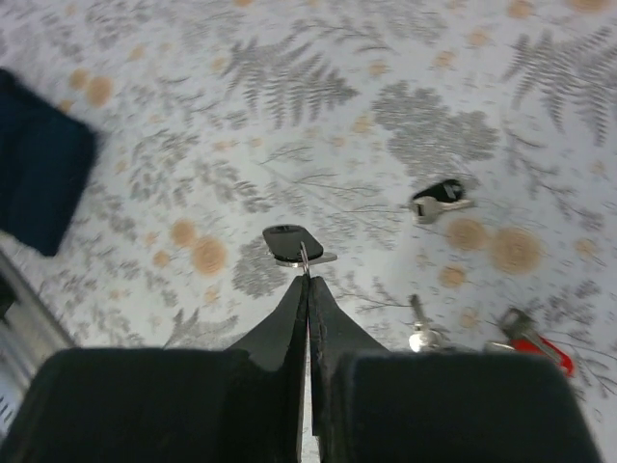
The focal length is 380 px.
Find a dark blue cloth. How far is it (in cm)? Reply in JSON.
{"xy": [48, 149], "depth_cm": 42.9}
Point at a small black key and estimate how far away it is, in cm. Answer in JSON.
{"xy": [283, 238], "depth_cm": 15.8}
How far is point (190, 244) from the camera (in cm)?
39.9
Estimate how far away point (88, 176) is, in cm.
44.6
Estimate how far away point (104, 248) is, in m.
0.43
